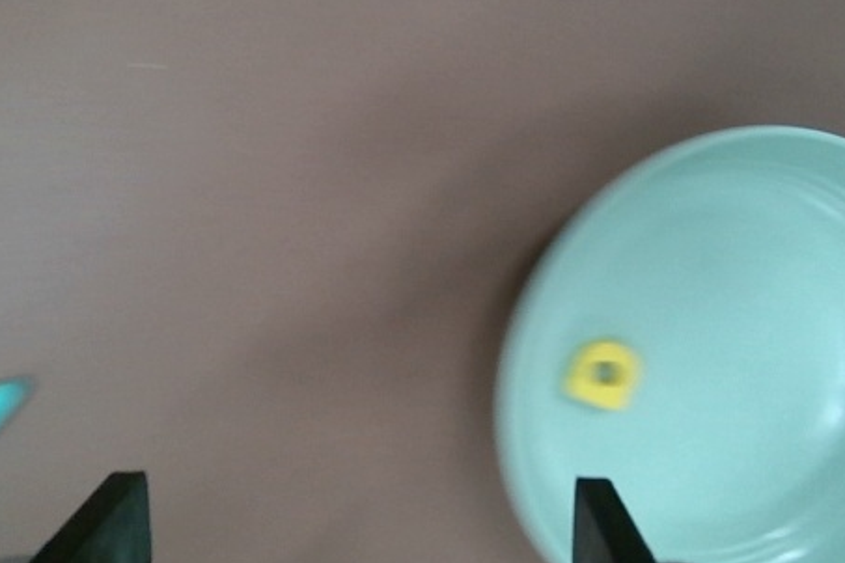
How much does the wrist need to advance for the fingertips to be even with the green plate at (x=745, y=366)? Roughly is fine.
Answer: 125mm in the pointing direction.
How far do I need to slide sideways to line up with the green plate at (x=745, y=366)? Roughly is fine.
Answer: 145mm right, roughly.
